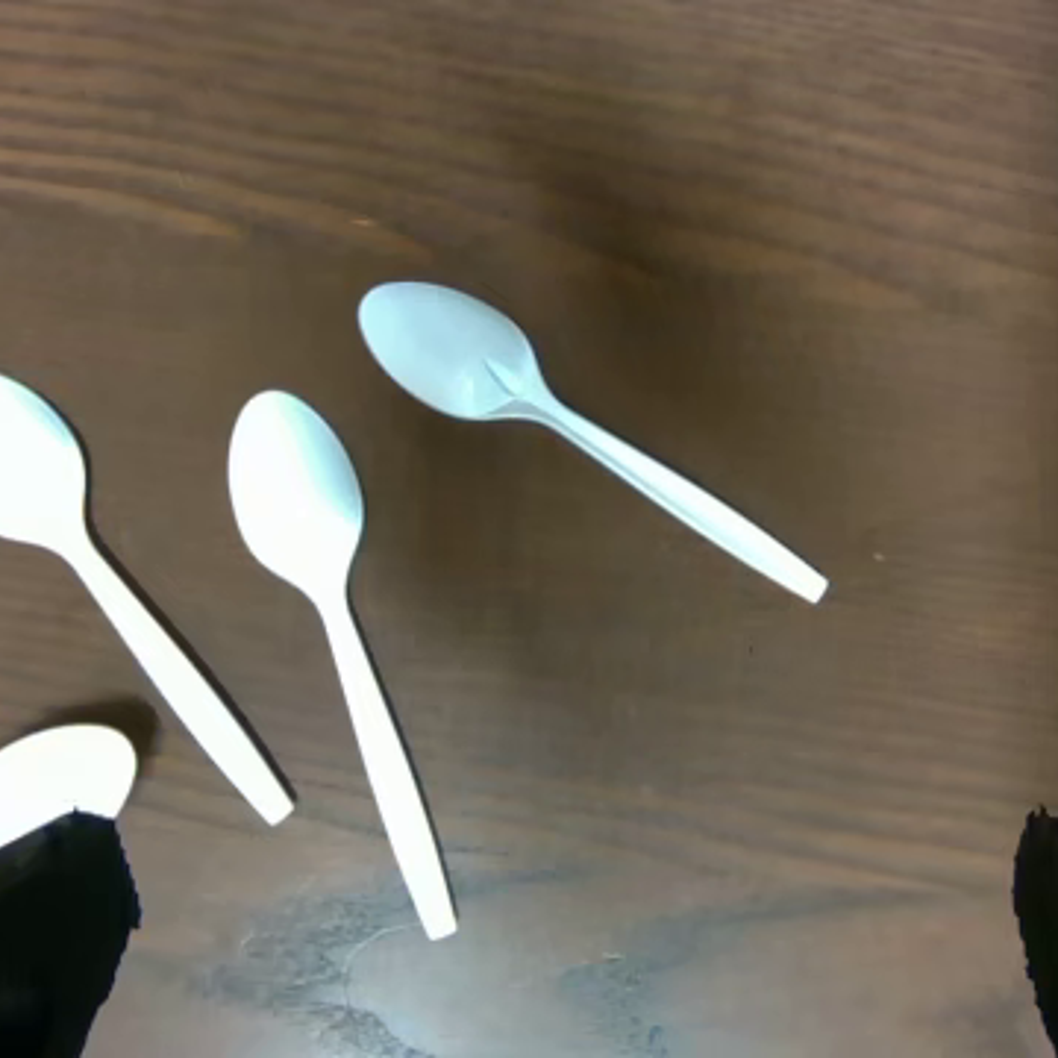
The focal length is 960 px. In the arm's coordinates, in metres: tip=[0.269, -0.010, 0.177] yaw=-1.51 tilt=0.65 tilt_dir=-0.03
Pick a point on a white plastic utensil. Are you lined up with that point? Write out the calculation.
White plastic utensil: at (10, 456)
Going straight down, the gripper lands at: (514, 768)
Error right in the picture ≈ -0.152 m
Error up in the picture ≈ 0.090 m
Picture right, in the arm's axes = (cos(yaw), sin(yaw)) = (cos(-1.51), sin(-1.51)) = (0.061, -0.998)
Picture up, in the arm's axes = (-sin(yaw), cos(yaw)) = (0.998, 0.061)
Move = error right · picture right + error up · picture up = -0.152 · (0.061, -0.998) + 0.090 · (0.998, 0.061) = (0.081, 0.157) m
Target = tip + move = (0.269, -0.010) + (0.081, 0.157) = (0.350, 0.147) m
Length of the move = √(0.081² + 0.157²) = 0.177 m
Lined up (within 0.02 m)? 0.177 ≥ 0.02, so no
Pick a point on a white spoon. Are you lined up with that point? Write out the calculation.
White spoon: at (298, 501)
Going straight down, the gripper lands at: (514, 768)
Error right in the picture ≈ -0.065 m
Error up in the picture ≈ 0.078 m
Picture right, in the arm's axes = (cos(yaw), sin(yaw)) = (cos(-1.51), sin(-1.51)) = (0.061, -0.998)
Picture up, in the arm's axes = (-sin(yaw), cos(yaw)) = (0.998, 0.061)
Move = error right · picture right + error up · picture up = -0.065 · (0.061, -0.998) + 0.078 · (0.998, 0.061) = (0.074, 0.070) m
Target = tip + move = (0.269, -0.010) + (0.074, 0.070) = (0.343, 0.060) m
Length of the move = √(0.074² + 0.070²) = 0.102 m
Lined up (within 0.02 m)? 0.102 ≥ 0.02, so no
